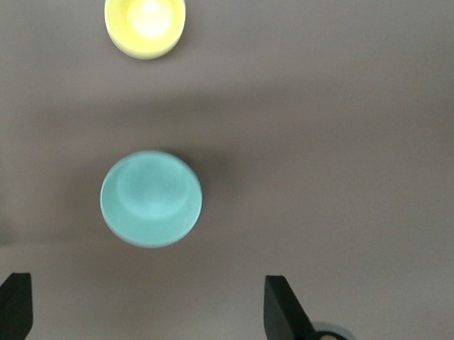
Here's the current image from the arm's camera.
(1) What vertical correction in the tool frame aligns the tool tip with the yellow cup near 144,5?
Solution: Up 17.9 cm
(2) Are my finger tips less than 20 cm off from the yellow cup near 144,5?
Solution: No
